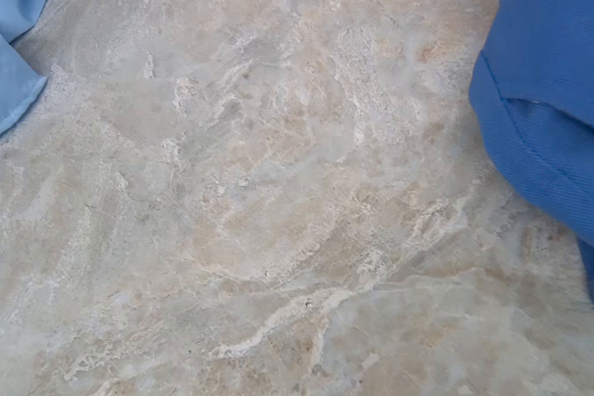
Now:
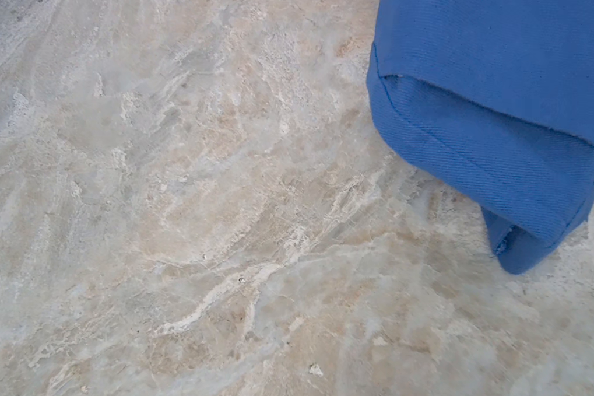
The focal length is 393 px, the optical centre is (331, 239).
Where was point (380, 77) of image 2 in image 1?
[502, 99]
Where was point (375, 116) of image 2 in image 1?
[489, 141]
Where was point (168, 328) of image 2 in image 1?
[225, 351]
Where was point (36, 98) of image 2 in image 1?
[77, 73]
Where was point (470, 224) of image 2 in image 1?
[567, 267]
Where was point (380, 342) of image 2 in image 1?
[465, 391]
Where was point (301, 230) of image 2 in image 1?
[377, 254]
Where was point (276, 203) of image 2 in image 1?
[348, 221]
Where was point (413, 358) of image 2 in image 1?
out of view
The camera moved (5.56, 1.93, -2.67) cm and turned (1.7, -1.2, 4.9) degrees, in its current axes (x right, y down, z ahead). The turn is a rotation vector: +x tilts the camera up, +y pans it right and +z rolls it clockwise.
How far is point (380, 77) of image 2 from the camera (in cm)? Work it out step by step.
Match in image 1: (502, 99)
Lens distortion: small, but non-square pixels can throw off triangulation
Estimated depth ≈ 21.8 cm
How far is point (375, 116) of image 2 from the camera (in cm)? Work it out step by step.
Match in image 1: (489, 141)
Lens distortion: small, but non-square pixels can throw off triangulation
Estimated depth ≈ 22.3 cm
